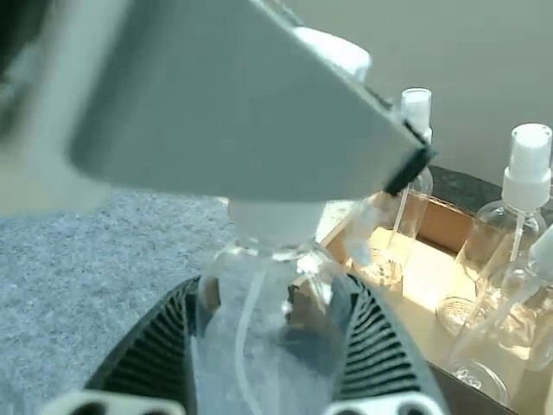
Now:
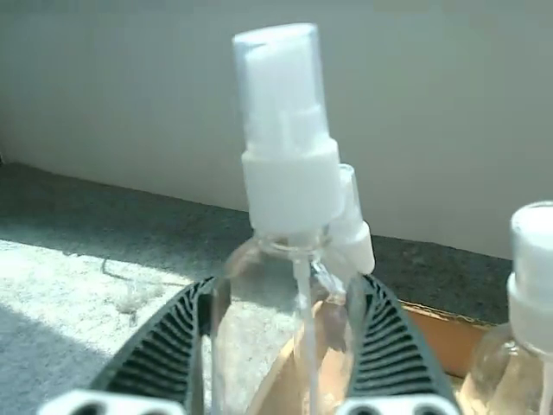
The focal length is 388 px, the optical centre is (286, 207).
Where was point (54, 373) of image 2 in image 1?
[190, 210]
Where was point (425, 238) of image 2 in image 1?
[462, 169]
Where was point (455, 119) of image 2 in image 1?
[509, 74]
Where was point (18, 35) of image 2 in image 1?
out of view
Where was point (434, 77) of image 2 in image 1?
[499, 36]
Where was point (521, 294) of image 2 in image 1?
[511, 174]
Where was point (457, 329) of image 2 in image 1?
[471, 223]
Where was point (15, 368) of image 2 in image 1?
[163, 204]
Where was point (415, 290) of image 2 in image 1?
hidden
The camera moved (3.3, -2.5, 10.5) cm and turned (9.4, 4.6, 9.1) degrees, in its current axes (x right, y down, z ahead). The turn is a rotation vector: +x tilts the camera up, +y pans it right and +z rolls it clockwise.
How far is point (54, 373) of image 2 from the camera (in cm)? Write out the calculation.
In image 1: (190, 210)
Lens distortion: small
Without the rotation = (190, 210) rotated by (-9.4, -4.6, -9.1) degrees = (161, 293)
Shift in x = 161 - 54 = 107 px
Pixels from centre = 161 - 286 = -125 px
Depth = (focal length × move right - pixels from centre × move ahead) / shift = (388 × 3.3 - (-125) × 10.5) / 107 = (1280.4 - (-1312.5)) / 107 = 2592.9 / 107 = 24.2 cm
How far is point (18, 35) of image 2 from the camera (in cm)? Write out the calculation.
In image 1: out of view, so can't triangulate
Depth ≈ 47.1 cm
